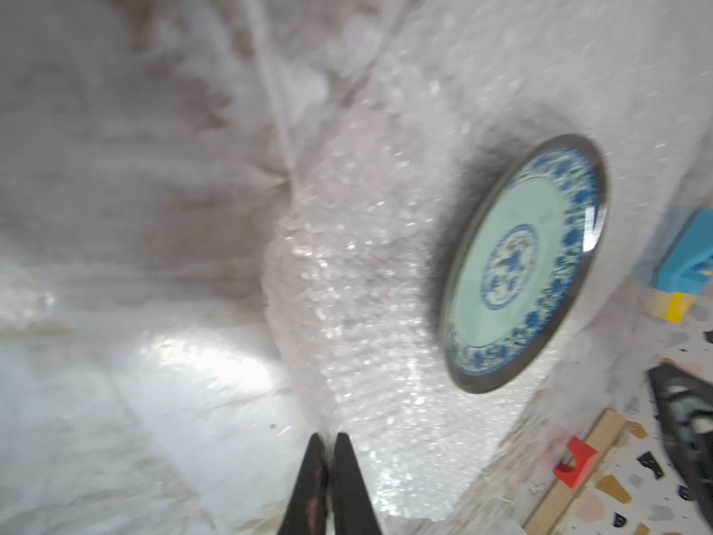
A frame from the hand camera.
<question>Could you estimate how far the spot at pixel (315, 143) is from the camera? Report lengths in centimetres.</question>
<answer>10.9 cm</answer>
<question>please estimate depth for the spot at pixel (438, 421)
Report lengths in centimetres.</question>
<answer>22.6 cm</answer>
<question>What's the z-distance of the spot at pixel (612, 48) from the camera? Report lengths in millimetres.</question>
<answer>192 mm</answer>
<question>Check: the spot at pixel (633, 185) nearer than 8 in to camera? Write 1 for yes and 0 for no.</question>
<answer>0</answer>
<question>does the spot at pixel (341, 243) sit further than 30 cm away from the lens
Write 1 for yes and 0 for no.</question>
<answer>0</answer>
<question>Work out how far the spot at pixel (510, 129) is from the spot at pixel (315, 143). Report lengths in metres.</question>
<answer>0.114 m</answer>
